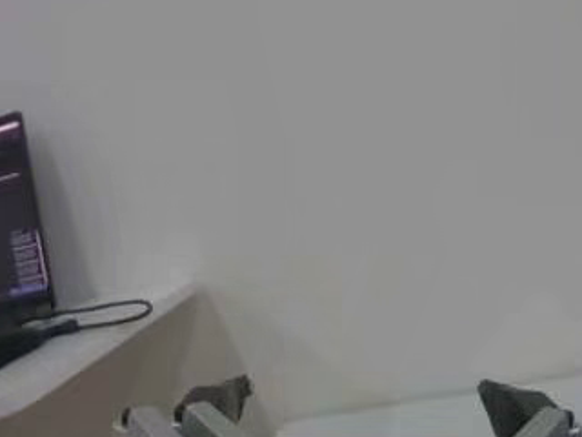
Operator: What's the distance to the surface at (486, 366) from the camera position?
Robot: 68.7cm from the camera.
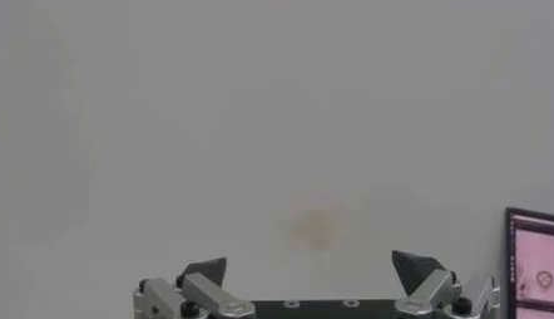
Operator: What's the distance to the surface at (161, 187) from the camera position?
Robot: 67.8cm from the camera.
